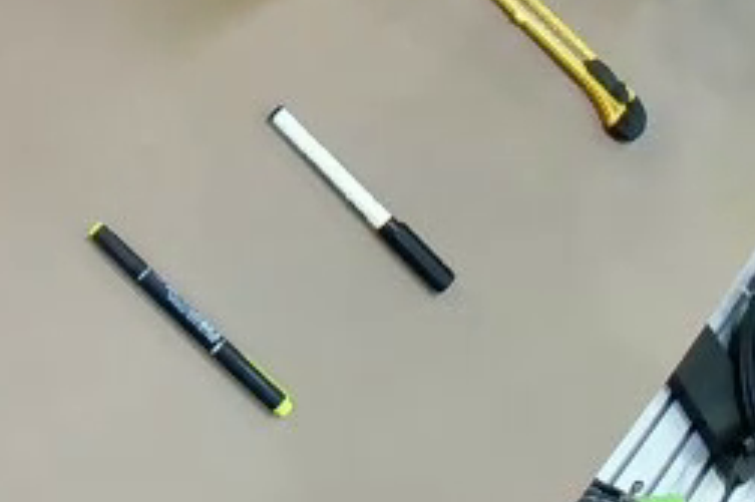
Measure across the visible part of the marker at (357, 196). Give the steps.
True size ≈ 13.7 cm
Endpoints: (272, 111), (447, 286)
Size in pixels = √((447 - 272)² + (286 - 111)²) = 247 px
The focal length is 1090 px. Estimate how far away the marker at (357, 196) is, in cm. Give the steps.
Distance from the camera = focal length × true size / size in pixels = 1090 × 13.7 / 247 = 60.5 cm
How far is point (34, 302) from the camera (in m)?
0.52
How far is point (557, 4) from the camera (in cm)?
71.5
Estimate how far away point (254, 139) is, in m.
0.60
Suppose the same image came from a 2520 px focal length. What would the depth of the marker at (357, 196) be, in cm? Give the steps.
Distance from the camera = focal length × true size / size in pixels = 2520 × 13.7 / 247 = 139.8 cm
